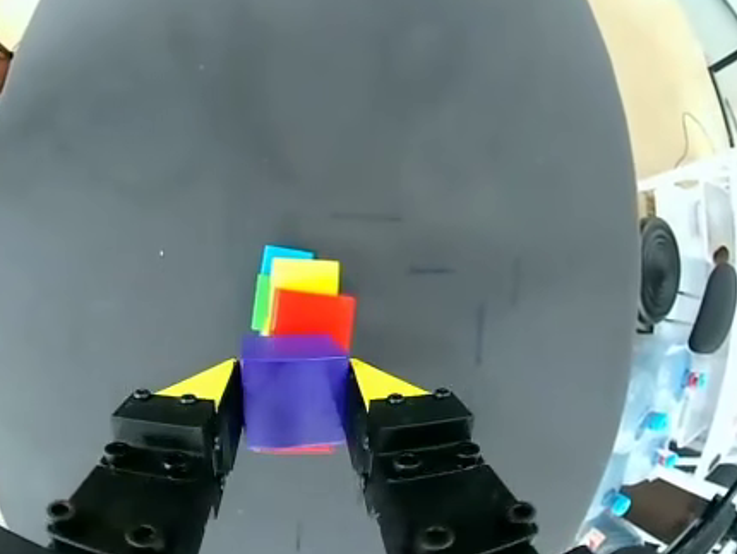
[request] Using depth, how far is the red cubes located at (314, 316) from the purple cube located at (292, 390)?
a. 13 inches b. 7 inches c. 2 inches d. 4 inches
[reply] c.
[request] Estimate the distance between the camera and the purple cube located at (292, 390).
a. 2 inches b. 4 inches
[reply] b.
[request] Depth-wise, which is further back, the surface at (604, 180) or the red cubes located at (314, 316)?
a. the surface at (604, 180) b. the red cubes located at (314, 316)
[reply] a.
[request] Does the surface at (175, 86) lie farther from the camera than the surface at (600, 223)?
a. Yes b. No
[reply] b.
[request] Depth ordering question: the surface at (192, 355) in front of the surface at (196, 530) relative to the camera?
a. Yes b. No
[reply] b.
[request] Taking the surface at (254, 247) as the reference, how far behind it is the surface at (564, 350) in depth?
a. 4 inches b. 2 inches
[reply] b.
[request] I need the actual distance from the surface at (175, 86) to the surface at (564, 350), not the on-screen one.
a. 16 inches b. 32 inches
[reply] a.
